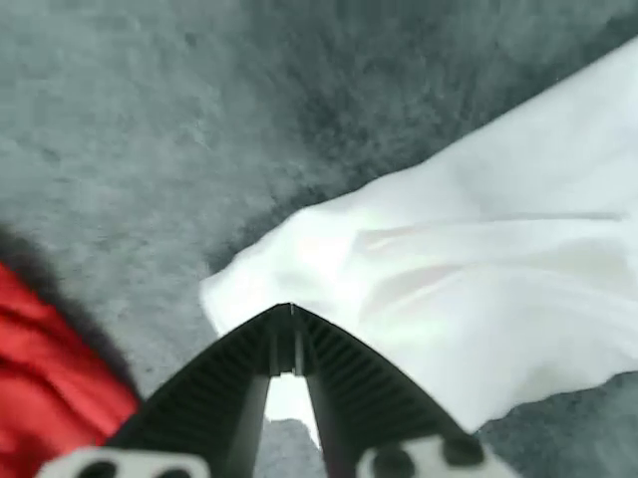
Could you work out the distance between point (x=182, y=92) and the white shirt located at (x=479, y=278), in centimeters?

13.4 centimeters

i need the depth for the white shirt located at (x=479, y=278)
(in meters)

0.179 meters

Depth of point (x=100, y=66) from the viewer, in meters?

0.162 meters

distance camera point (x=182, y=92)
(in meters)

0.164 meters

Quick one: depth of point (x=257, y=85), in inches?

6.4 inches

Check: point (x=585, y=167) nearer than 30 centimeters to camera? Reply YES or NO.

YES

